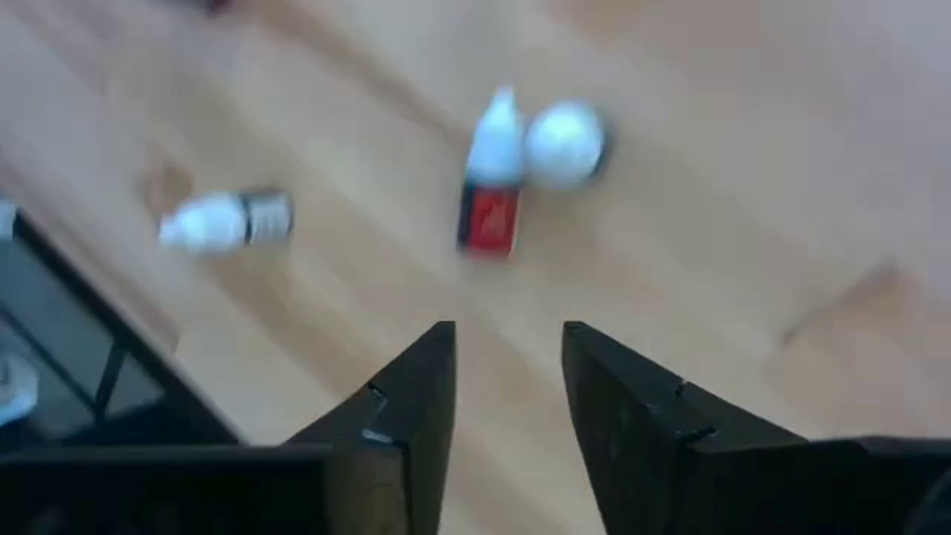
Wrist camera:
Prompt: Is the gap between the fingertips and the small bottle at (494, 165) smaller than 3 centimetres?
[A] Yes
[B] No
Response: [B] No

